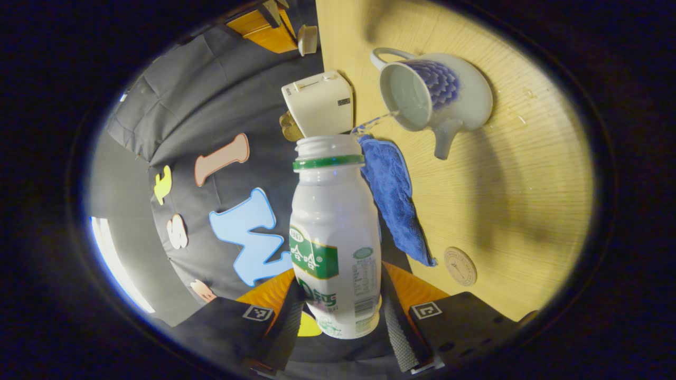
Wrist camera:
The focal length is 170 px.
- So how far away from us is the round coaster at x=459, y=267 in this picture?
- 0.221m
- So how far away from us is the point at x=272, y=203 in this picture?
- 0.560m
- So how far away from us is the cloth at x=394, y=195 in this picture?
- 0.389m
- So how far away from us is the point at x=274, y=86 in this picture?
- 0.555m
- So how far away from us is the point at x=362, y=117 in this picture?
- 0.432m
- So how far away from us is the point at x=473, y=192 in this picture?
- 0.166m
